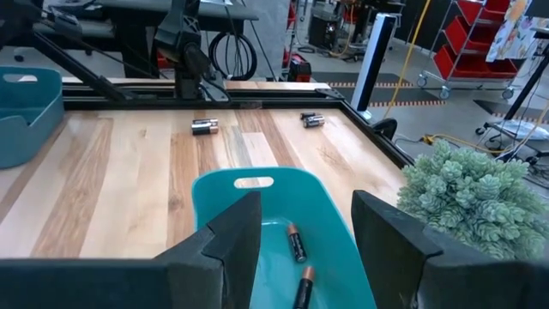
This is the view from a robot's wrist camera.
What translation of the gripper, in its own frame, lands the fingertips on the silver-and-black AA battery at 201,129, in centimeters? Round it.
15 centimeters left, then 8 centimeters down, then 41 centimeters forward.
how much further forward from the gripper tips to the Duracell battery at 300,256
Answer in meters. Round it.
0.16 meters.
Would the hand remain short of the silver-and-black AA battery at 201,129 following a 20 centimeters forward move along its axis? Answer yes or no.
Yes.
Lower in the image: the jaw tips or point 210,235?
Point 210,235.
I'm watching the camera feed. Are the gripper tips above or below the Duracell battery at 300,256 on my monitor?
Above.
